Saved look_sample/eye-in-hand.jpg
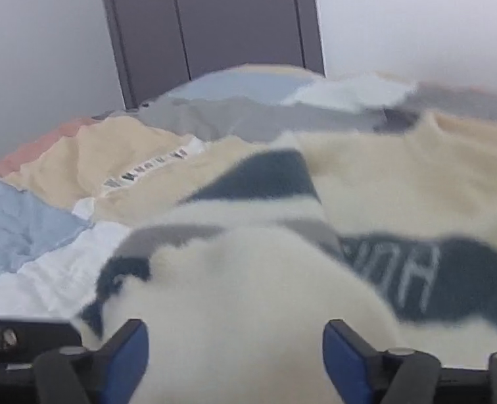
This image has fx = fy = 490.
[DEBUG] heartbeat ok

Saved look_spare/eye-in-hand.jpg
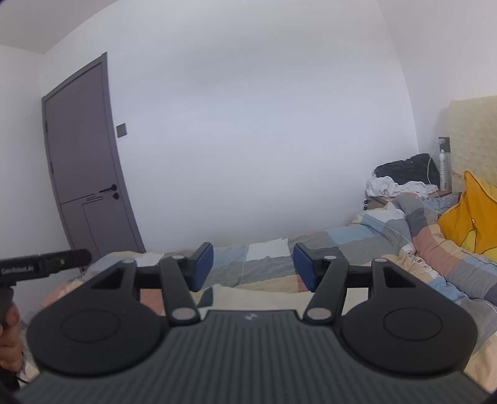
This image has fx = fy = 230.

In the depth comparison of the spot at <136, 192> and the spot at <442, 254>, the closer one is the spot at <442, 254>.
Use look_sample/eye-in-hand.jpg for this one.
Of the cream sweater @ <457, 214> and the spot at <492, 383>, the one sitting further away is the cream sweater @ <457, 214>.
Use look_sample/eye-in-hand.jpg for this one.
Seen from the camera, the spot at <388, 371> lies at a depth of 9.5 cm.
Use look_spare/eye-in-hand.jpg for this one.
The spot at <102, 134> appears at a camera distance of 144.9 cm.
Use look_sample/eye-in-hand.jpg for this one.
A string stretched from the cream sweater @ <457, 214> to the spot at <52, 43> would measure 170.9 cm.
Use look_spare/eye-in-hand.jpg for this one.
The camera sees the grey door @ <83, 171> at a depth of 152.7 cm.
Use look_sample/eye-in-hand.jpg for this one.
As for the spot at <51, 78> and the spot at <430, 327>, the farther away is the spot at <51, 78>.
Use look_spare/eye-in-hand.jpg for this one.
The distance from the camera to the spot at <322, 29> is 115.0 cm.
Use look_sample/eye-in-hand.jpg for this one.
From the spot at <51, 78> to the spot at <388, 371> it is 186.2 cm.
